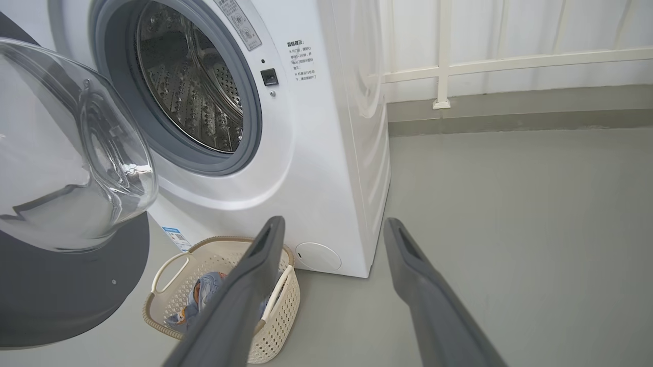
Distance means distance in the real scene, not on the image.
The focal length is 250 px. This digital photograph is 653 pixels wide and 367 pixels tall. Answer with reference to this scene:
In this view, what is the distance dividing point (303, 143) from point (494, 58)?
94.8 cm

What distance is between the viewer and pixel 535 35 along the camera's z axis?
2.753 feet

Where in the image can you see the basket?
(224, 275)

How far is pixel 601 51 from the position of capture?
0.787m

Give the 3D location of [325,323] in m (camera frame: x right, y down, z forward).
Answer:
(-0.003, 0.278, 0.503)

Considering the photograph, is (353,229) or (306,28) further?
(353,229)

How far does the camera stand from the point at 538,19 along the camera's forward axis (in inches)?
31.87

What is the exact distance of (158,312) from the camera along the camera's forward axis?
48.1cm

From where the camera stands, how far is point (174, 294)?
52.2 centimetres

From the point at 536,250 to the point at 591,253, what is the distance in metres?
0.099

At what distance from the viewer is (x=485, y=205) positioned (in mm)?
664

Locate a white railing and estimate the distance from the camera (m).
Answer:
(510,61), 0.877 m

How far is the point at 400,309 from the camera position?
19.45 inches

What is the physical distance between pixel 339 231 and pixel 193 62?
545mm

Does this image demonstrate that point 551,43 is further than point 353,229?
Yes

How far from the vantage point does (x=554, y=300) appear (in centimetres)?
44.0

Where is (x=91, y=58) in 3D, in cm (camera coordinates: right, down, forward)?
(-39.9, -21.4, 40.3)

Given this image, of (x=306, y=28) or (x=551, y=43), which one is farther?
(x=551, y=43)

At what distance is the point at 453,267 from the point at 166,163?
65.3 cm
